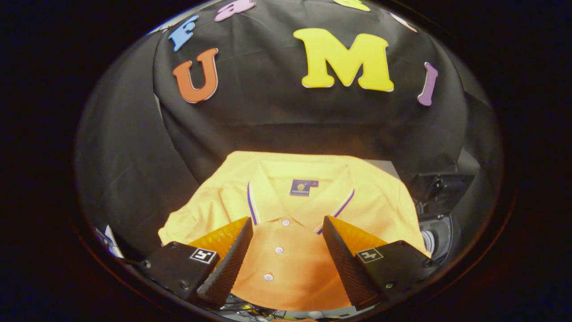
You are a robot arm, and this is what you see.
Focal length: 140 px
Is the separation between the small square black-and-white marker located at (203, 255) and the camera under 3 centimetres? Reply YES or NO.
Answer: NO.
